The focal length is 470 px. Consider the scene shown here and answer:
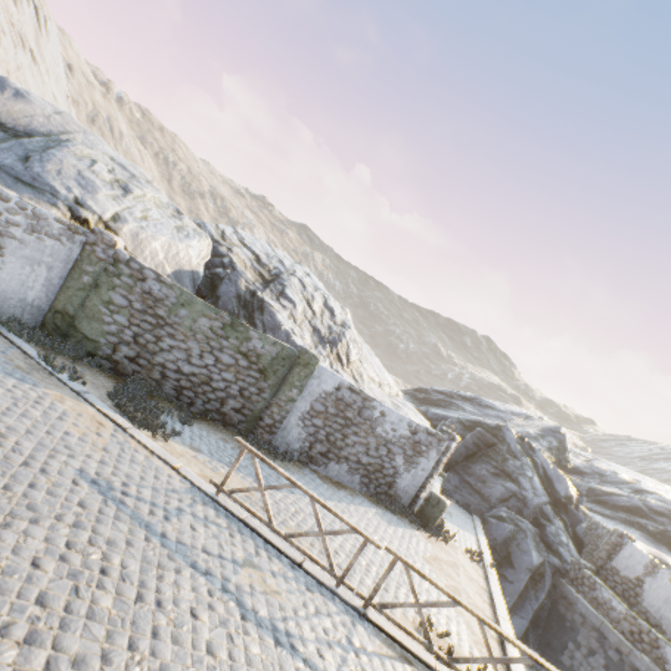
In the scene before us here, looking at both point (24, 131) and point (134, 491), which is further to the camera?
point (24, 131)

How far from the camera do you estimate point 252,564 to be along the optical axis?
7.64m

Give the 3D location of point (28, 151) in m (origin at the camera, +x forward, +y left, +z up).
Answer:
(13.52, 8.77, 5.20)

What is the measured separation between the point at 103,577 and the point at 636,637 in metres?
19.6

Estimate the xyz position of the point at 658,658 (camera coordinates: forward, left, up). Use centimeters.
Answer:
(1591, -1107, -1115)

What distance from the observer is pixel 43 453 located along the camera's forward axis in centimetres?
721

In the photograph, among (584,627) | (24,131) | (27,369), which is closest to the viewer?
(27,369)

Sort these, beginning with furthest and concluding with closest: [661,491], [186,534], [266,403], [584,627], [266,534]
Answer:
1. [661,491]
2. [584,627]
3. [266,403]
4. [266,534]
5. [186,534]

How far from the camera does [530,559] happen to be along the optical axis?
20409mm

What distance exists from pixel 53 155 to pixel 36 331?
552 centimetres

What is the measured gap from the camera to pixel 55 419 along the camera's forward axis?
8.43 m

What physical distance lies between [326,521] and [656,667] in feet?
45.3

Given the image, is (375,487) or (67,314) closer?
(67,314)

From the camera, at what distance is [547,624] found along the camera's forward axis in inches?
775

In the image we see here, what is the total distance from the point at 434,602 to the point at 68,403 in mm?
8010

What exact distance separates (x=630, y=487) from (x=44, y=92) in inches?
2284

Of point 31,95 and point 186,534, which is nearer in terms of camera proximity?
point 186,534

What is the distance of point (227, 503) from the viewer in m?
9.06

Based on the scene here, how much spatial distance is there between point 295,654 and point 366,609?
2444mm

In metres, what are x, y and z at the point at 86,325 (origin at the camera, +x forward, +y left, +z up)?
(12.15, 6.55, 0.23)

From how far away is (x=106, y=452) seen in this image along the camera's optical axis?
8.39 metres

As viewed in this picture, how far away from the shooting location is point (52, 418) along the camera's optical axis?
842 cm

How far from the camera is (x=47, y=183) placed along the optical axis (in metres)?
12.8
